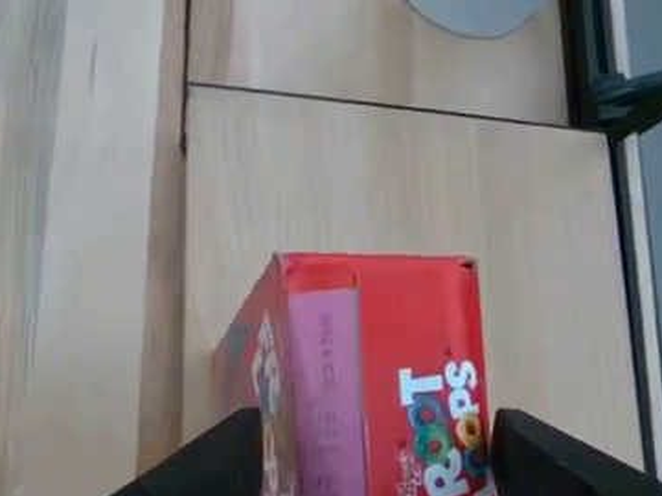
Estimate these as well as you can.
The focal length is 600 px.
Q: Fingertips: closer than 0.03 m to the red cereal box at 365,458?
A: Yep.
